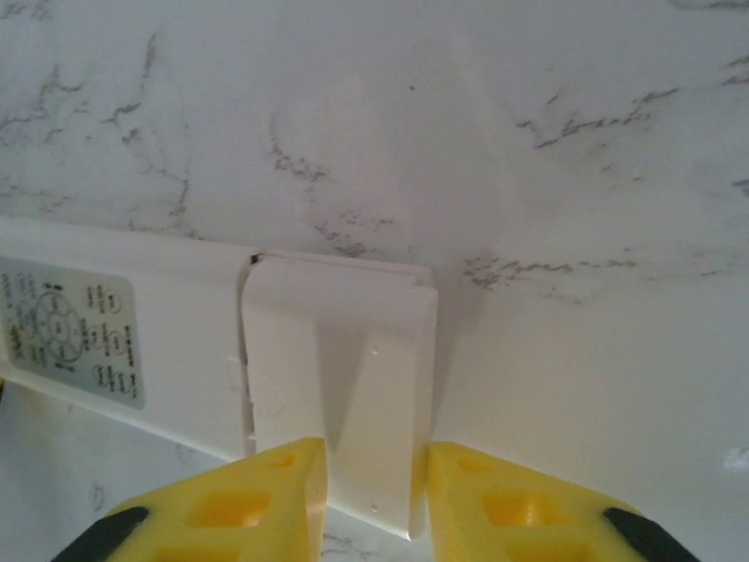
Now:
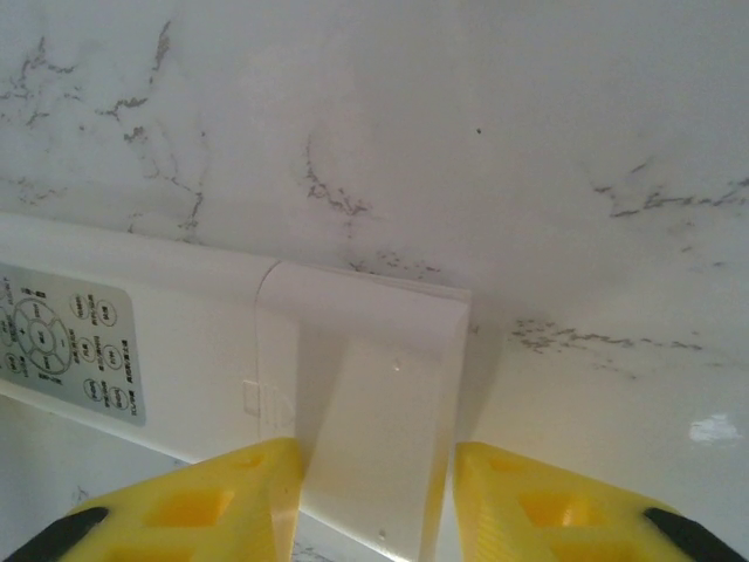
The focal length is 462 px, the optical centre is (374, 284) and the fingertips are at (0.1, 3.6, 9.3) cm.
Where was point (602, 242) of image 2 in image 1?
[530, 174]
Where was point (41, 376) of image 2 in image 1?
[57, 365]
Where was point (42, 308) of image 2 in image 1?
[59, 300]
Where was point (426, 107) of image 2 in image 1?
[366, 73]
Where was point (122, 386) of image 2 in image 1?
[124, 371]
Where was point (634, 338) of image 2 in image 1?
[573, 263]
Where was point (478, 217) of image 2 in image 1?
[420, 167]
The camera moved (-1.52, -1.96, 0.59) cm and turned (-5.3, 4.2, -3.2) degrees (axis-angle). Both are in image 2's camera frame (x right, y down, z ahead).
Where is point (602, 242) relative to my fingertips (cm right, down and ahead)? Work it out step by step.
Same point in image 1: (530, 174)
Lens distortion: small
Without the rotation = (530, 174) rotated by (5.3, -4.2, 3.2) degrees = (504, 139)
Shift in y = 139 - 242 = -103 px
Pixels from centre = 139 - 284 = -145 px
Depth = (focal length * move down - pixels from centre * move ahead) / shift = (462 * (-1.96) - (-145) * 0.59) / (-103) = (-905.52 - (-85.55)) / (-103) = -819.97 / (-103) = 8.0 cm
Right of the camera = (x - centre x) * depth / focal length = (602 - 374) * 8.0 / 462 = 3.9 cm
Down from the camera = (y - centre y) * depth / focal length = (242 - 284) * 8.0 / 462 = -0.7 cm
Offset = (right, down, depth) - fingertips = (3.9, -0.7, 8.0) - (0.1, 3.6, 9.3) = (3.8, -4.3, -1.3) cm
Between the fingers? no
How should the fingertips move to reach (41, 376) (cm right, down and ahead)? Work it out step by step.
Same point in image 1: (57, 365)
Lens distortion: small
Without the rotation = (57, 365) rotated by (5.3, -4.2, 3.2) degrees = (5, 305)
Shift in y = 305 - 376 = -71 px
Pixels from centre = 305 - 284 = 21 px
Depth = (focal length * move down - pixels from centre * move ahead) / shift = (462 * (-1.96) - 21 * 0.59) / (-71) = (-905.52 - 12.39) / (-71) = -917.91 / (-71) = 12.9 cm
Right of the camera = (x - centre x) * depth / focal length = (41 - 374) * 12.9 / 462 = -9.3 cm
Down from the camera = (y - centre y) * depth / focal length = (376 - 284) * 12.9 / 462 = 2.6 cm
Offset = (right, down, depth) - fingertips = (-9.3, 2.6, 12.9) - (0.1, 3.6, 9.3) = (-9.4, -1.0, 3.6) cm
Between the fingers? no
